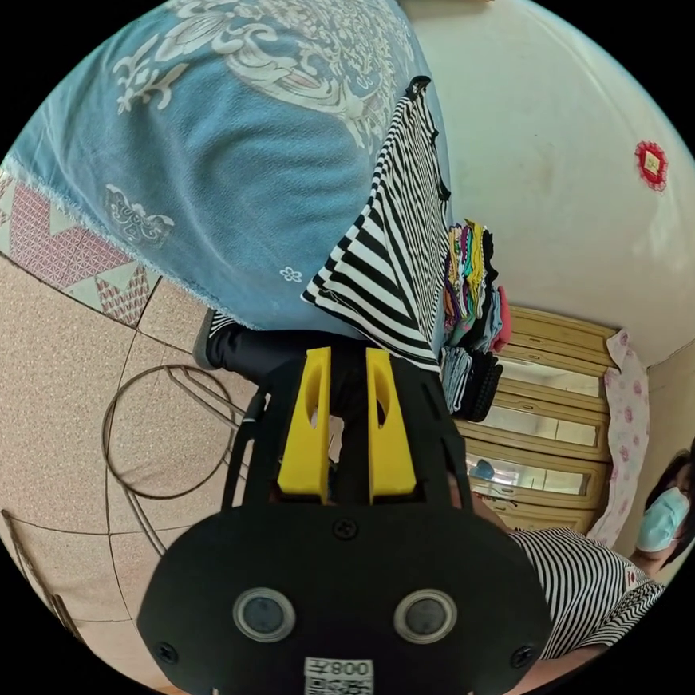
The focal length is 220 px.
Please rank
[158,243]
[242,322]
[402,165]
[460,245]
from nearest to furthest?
1. [158,243]
2. [402,165]
3. [242,322]
4. [460,245]

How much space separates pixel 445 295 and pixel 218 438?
1.212 m

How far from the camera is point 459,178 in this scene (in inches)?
35.69

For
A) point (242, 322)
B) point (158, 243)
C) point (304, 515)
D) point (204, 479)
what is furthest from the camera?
point (204, 479)

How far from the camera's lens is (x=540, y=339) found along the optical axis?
1.470 m

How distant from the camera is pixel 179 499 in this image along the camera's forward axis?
569 mm

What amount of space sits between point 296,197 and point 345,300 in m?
0.110

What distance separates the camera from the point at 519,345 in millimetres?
1538

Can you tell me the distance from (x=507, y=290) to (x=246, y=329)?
6.493 feet

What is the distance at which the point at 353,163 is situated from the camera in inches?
5.66

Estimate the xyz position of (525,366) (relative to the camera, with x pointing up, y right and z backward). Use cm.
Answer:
(-13.8, 146.2, -149.9)

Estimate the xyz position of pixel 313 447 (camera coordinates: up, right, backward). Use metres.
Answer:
(-0.034, -0.012, -0.071)

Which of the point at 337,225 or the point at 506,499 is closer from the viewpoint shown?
the point at 337,225

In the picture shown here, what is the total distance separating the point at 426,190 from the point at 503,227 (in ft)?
3.490

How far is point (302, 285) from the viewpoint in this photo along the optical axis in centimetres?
24.3

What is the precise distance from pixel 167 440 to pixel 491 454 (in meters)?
1.977

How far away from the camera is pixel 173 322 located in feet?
1.745

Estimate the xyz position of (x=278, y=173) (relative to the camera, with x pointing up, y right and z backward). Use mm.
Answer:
(119, -46, -123)

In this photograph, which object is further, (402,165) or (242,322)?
(242,322)

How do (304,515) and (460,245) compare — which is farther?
(460,245)

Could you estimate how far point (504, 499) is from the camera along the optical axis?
4.016ft

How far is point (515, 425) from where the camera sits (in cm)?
139.4

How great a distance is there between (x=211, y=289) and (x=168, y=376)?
38.2 cm
